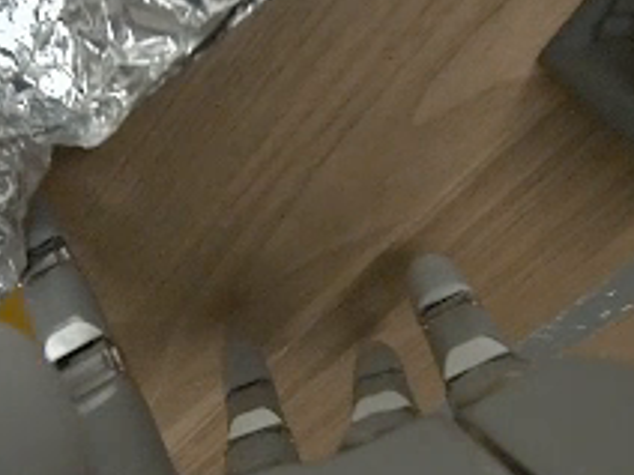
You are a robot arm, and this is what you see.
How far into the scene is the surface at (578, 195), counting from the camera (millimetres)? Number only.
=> 224
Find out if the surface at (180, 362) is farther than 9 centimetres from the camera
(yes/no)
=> Yes.
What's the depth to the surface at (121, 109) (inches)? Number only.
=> 5.8
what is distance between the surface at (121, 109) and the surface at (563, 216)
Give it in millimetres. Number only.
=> 143
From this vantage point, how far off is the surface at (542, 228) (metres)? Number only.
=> 0.228
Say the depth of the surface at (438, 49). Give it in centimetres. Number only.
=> 18.8
